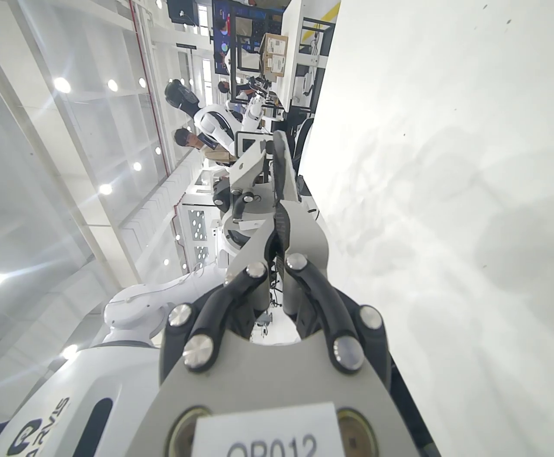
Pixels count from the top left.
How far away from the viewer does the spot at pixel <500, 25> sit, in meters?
0.128
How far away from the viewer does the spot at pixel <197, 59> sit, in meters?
4.598
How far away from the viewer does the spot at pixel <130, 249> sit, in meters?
4.414
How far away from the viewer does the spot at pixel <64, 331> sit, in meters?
3.219
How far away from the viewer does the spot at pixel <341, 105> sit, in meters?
0.353
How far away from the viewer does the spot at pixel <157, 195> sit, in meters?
4.937
